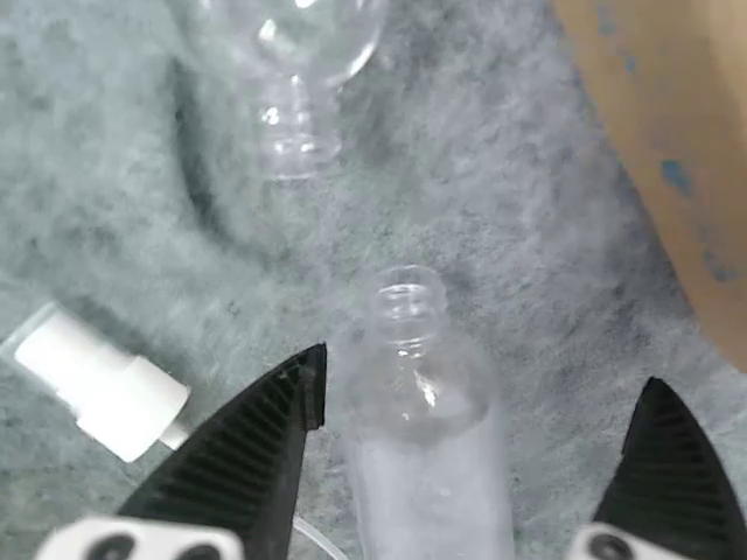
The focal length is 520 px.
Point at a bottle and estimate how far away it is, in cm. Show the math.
Position in the image: (421, 426)
Edge pixels: (344, 423), (499, 409)
Apparent size = √((499 - 344)² + (423 - 409)²) = 156 px
Actual size ≈ 4.8 cm
Depth = focal length × actual size / apparent size = 520 × 4.8 / 156 = 16.0 cm
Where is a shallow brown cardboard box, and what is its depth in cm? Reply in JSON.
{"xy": [662, 63], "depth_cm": 8.1}
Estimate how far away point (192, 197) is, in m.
0.130
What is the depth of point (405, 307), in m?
0.146
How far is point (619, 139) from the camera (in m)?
0.119
